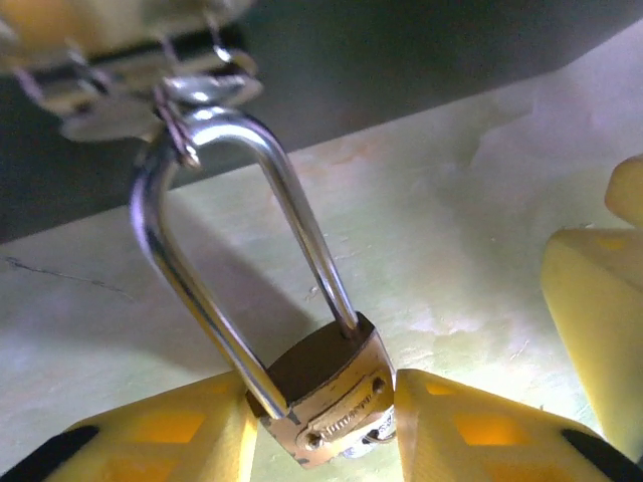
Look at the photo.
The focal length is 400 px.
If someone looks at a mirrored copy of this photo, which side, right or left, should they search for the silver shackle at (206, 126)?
Right.
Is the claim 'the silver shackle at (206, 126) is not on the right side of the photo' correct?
Yes.
